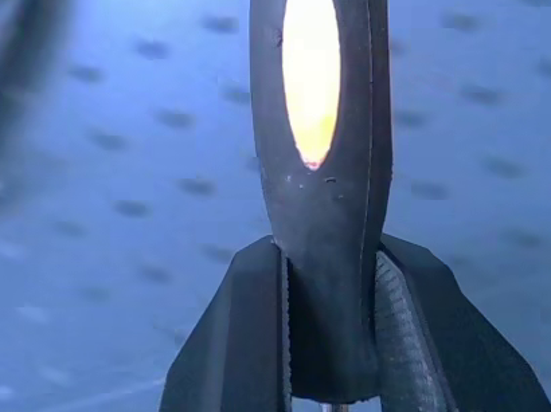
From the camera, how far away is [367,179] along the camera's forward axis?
0.267 feet

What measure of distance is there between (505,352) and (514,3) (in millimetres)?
131

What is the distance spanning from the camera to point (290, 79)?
0.272 ft

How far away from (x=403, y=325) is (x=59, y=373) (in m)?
0.15

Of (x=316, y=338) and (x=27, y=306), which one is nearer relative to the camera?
(x=316, y=338)

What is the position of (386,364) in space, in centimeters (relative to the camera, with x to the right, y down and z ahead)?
(1.6, 2.3, 7.8)

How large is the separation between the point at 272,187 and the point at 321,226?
0.01m

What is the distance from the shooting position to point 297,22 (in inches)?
3.24

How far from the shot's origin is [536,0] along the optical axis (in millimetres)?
158

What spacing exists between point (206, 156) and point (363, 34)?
3.73 inches

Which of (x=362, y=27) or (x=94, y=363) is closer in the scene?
(x=362, y=27)

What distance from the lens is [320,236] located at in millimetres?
82

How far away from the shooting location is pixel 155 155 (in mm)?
170

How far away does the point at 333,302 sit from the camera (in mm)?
82

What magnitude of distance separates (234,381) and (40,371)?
0.15m

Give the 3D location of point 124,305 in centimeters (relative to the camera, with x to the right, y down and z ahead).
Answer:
(-5.0, 3.3, 17.5)

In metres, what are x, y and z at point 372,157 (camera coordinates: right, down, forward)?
(0.015, -0.007, 0.082)

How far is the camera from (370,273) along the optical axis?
0.272ft

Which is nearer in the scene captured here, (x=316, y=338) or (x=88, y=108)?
(x=316, y=338)

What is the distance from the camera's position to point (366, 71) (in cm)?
8.2
